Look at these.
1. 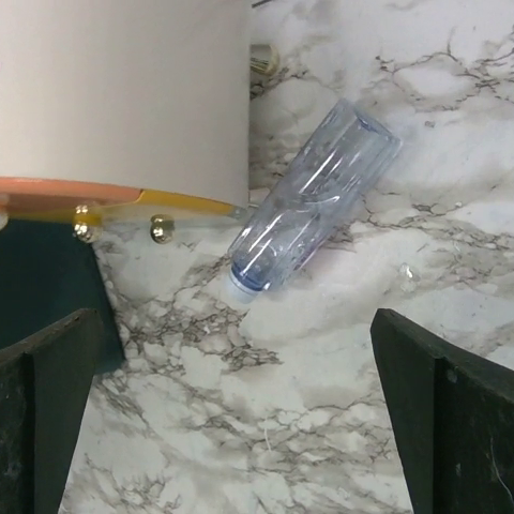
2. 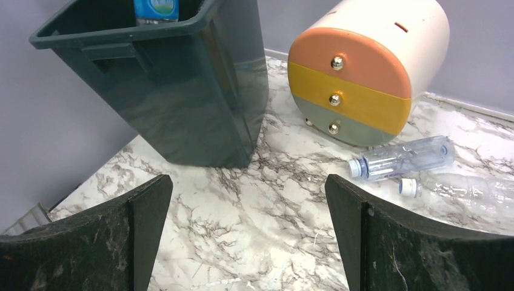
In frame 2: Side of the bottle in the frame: right.
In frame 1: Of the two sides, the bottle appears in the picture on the right.
